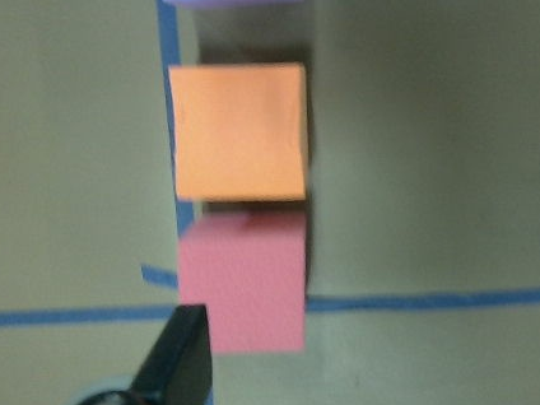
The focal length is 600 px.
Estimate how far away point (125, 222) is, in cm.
33.6
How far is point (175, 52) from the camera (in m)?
0.317
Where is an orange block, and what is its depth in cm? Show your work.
Pixel: (240, 115)
Edge pixels: (237, 65), (240, 200)
Apparent size = sqrt((240 - 237)^2 + (200 - 65)^2) = 135 px
Actual size ≈ 6.3 cm
Distance from the camera = focal length * actual size / apparent size = 600 * 6.3 / 135 = 28.0 cm
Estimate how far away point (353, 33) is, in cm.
31.8
